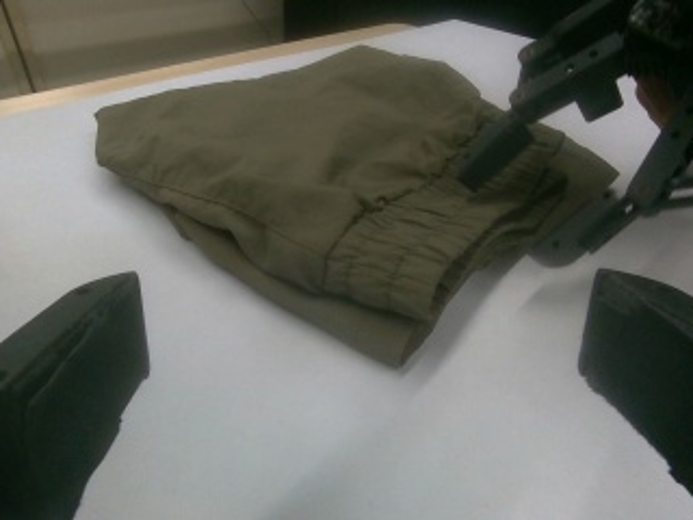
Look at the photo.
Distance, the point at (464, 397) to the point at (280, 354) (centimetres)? Approximately 7.2 centimetres.
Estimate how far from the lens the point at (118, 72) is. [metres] Approximately 1.423 metres.
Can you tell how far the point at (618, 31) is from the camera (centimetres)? Approximately 22.2 centimetres.
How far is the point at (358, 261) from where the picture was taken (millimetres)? Approximately 191 millimetres.
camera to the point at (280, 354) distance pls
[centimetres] Approximately 18.8 centimetres.
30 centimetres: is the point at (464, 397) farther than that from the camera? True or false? False.
